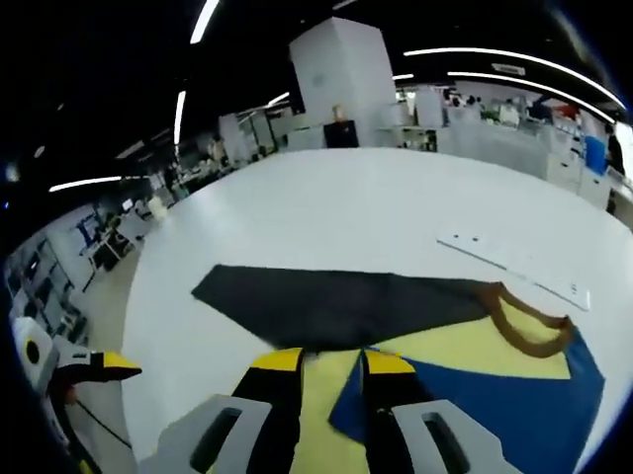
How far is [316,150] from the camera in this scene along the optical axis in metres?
1.256

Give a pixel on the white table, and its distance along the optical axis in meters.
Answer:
(346, 212), 0.428 meters

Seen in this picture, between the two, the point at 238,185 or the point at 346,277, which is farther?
the point at 238,185

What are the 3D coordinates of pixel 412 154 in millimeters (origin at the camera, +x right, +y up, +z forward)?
(360, 414, 761)

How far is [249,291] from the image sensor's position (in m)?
0.293

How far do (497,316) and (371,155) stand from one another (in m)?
0.848

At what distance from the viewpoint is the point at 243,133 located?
436.3cm

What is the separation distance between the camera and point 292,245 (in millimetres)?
371

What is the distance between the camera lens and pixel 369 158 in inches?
31.39

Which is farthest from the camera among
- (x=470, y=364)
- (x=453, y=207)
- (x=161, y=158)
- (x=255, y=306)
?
(x=161, y=158)

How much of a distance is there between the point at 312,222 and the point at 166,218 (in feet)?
3.121

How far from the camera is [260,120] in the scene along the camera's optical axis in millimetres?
4409

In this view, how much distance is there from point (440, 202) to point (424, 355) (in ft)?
1.097

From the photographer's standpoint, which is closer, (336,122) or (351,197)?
(351,197)

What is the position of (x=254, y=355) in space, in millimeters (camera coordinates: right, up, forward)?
(-82, -115, 207)

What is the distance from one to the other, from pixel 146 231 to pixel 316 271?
1115 mm

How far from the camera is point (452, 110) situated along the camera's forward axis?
4.794ft

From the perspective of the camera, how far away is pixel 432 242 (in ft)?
0.972
